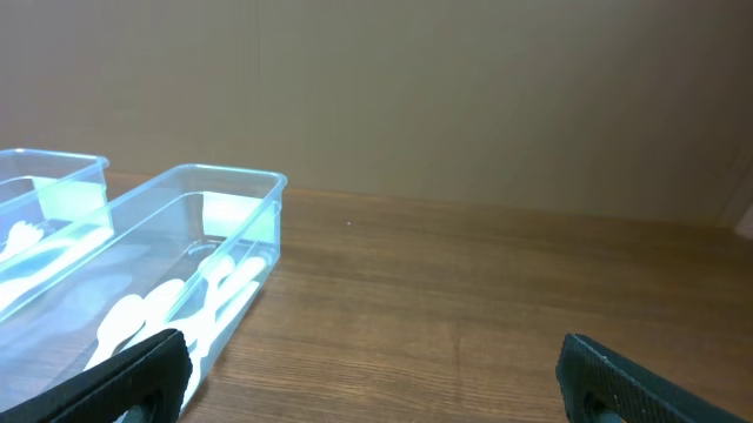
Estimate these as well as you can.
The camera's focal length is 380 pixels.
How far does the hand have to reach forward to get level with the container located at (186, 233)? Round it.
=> About 32 centimetres along the axis.
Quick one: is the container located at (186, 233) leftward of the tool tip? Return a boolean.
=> true
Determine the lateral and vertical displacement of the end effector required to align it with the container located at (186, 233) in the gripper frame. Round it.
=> Shift 22 centimetres left and 14 centimetres down.
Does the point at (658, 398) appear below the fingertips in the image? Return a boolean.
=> True.
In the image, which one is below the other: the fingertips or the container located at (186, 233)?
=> The fingertips appear below the container located at (186, 233) in the image.
